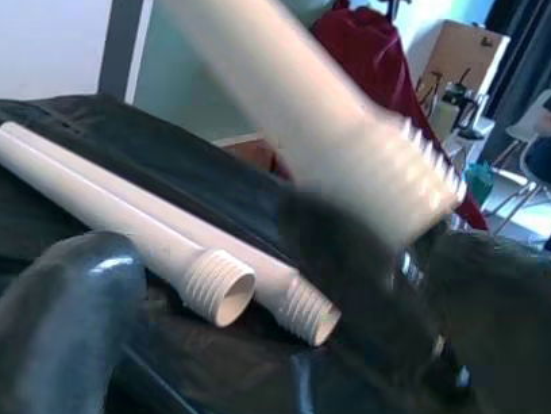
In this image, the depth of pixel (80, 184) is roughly 45.0 cm.
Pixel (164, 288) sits 40.1 cm from the camera.
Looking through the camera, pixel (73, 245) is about 8.2 cm away.
